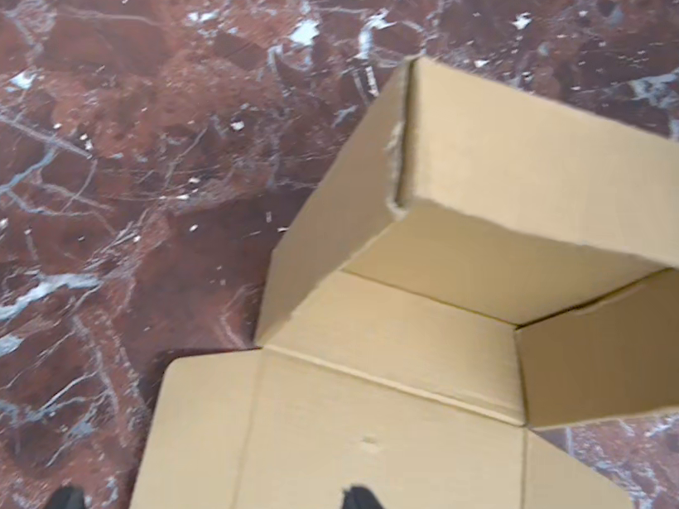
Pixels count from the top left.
From where this photo was taken, how far away is pixel (x=582, y=443)?
0.340 m
Hey, which is nearer the camera, pixel (x=614, y=319) or pixel (x=254, y=45)?
pixel (x=614, y=319)
the depth at pixel (x=650, y=323)?
0.265 m
Need depth of pixel (x=583, y=228) from the camera.
0.170 m
Distance of pixel (x=482, y=201) from the lens?
0.160 m
Estimate, in the real 3D scene, the distance from pixel (x=582, y=443) to pixel (x=254, y=45).
0.274 m
Tell me how far into the scene pixel (x=368, y=339) sits, measured from the camera.
0.309 m
